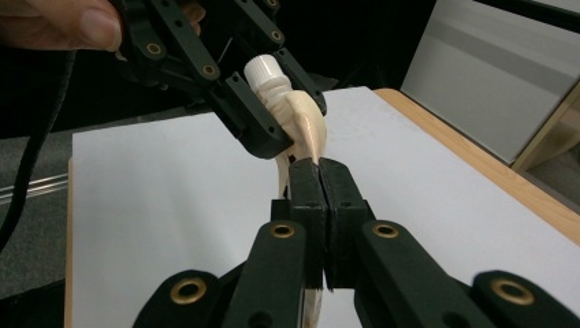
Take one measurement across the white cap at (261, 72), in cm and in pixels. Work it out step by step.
True size ≈ 1.7 cm
Edges: (246, 76), (281, 68)
Apparent size = sqrt((281 - 246)^2 + (76 - 68)^2) = 36 px
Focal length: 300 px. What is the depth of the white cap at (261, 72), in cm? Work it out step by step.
Distance = focal length * true size / apparent size = 300 * 1.7 / 36 = 14.2 cm
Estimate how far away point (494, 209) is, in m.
0.37
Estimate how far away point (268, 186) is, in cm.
36.8
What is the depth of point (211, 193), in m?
0.35
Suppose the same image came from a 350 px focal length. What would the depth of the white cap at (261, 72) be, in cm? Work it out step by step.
Distance = focal length * true size / apparent size = 350 * 1.7 / 36 = 16.5 cm
